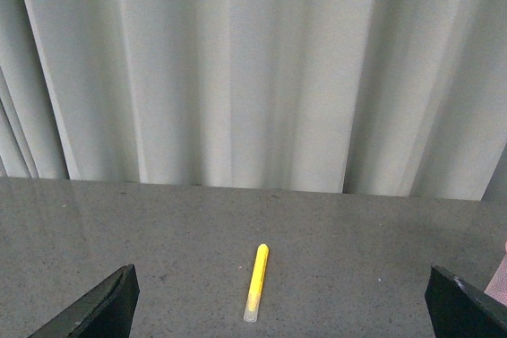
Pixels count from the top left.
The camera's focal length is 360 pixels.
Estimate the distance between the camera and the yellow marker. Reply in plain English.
In camera coordinates, the yellow marker has a depth of 44.5 centimetres.

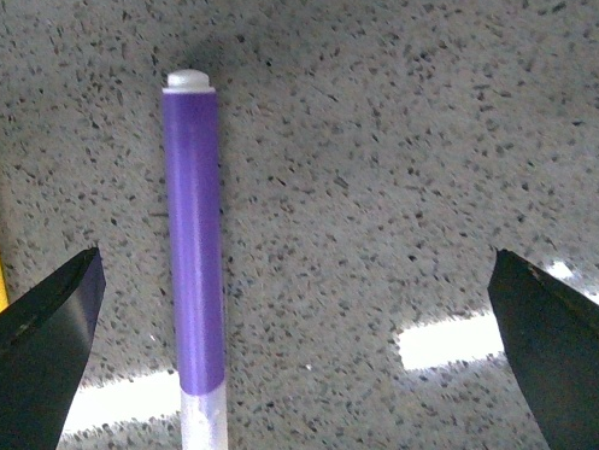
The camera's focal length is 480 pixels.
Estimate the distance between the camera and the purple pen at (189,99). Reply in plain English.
In camera coordinates, the purple pen has a depth of 13.0 centimetres.

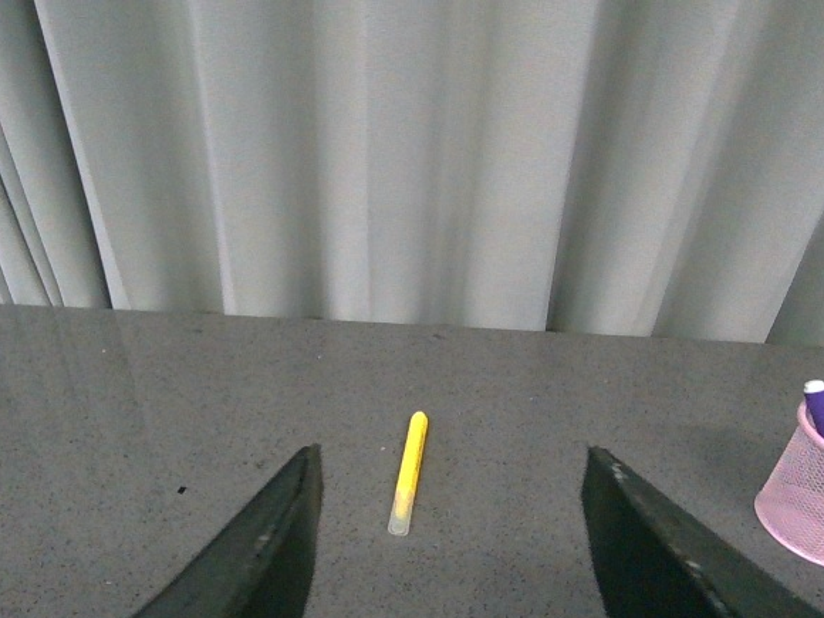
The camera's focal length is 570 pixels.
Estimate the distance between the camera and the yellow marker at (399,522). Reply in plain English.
In camera coordinates, the yellow marker has a depth of 42.0 centimetres.

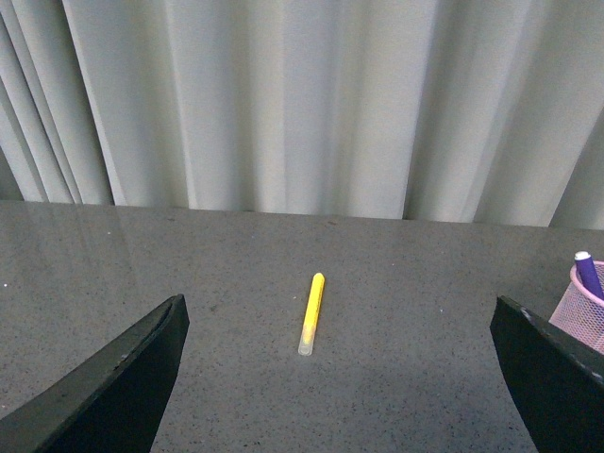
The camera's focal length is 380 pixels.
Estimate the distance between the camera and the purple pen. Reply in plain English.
In camera coordinates, the purple pen has a depth of 40.4 centimetres.

